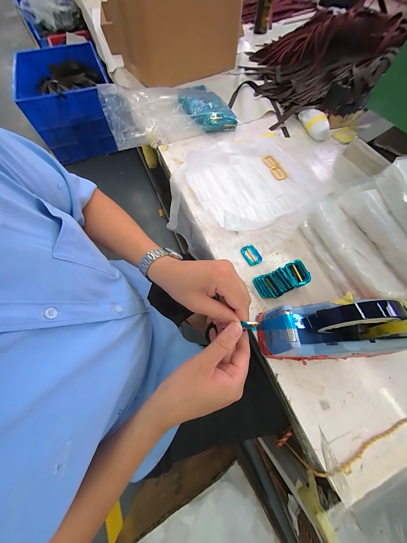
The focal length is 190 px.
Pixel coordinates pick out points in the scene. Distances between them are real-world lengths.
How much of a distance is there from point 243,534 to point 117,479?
0.573 meters

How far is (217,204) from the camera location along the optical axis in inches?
17.27

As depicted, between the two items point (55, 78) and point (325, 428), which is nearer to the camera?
point (325, 428)

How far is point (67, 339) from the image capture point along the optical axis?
0.632ft

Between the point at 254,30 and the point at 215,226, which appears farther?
the point at 254,30

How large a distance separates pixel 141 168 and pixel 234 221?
145.8 cm

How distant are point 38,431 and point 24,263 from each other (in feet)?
0.459

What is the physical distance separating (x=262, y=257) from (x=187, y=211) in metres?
0.206

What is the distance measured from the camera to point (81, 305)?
0.216m

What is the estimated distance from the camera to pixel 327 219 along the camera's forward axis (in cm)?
35.0

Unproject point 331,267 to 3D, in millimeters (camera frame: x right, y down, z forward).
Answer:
(244, -8, 358)

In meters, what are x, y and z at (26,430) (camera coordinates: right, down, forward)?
(-0.137, 0.123, 0.145)

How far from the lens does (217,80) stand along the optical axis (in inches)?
28.93

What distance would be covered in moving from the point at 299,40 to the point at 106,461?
128.3cm

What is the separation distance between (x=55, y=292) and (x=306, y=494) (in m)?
0.416

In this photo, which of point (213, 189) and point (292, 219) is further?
point (213, 189)

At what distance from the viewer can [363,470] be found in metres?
0.248

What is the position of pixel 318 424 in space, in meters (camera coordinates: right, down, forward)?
(0.166, 0.222, 0.272)

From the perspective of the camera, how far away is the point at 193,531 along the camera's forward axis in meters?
0.519

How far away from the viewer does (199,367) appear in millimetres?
219

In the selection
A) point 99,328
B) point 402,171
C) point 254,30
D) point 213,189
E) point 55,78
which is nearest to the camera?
point 99,328

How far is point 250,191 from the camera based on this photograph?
45.9 cm

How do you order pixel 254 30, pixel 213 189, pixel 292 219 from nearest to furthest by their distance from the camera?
pixel 292 219, pixel 213 189, pixel 254 30
